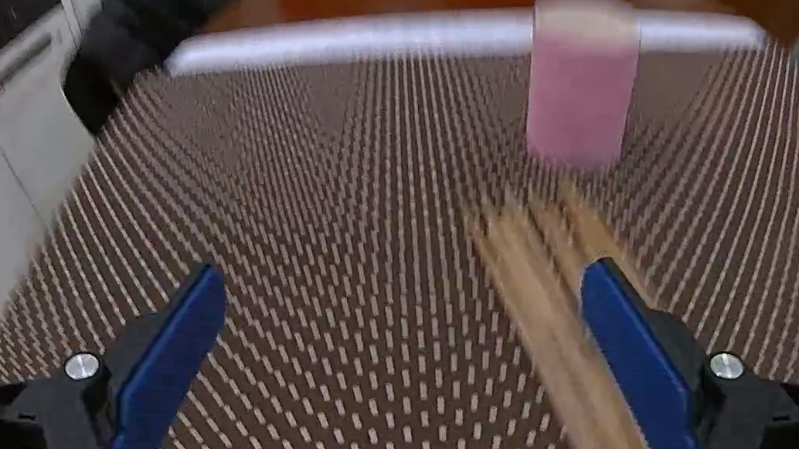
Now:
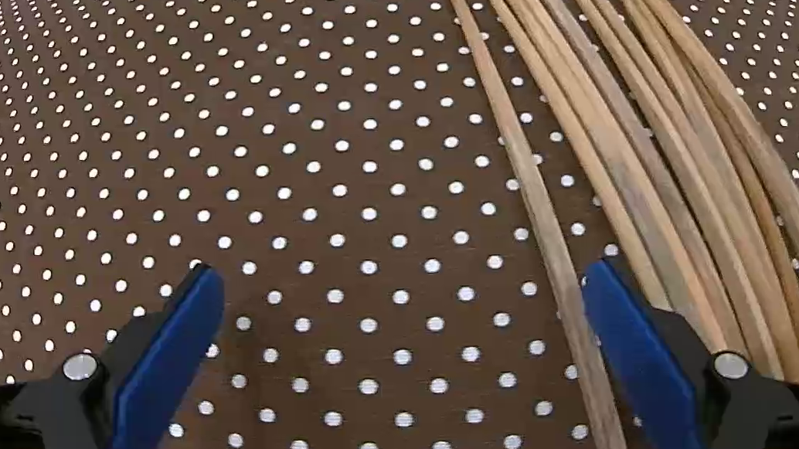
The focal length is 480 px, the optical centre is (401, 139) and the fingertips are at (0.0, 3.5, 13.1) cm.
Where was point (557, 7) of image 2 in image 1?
[530, 240]
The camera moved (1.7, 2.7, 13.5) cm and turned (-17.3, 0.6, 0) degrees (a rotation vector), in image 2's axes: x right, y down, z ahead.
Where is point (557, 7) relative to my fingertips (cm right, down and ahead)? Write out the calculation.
In image 1: (530, 240)
Lens distortion: too large to triangulate
Depth ≈ 20.7 cm
Right of the camera ≈ 7.2 cm
Down from the camera ≈ -6.1 cm
From the fingertips = (right, down, depth) − fingertips = (7.2, -6.1, 20.7) − (0.0, 3.5, 13.1) = (7.2, -9.6, 7.6) cm
Between the fingers? no
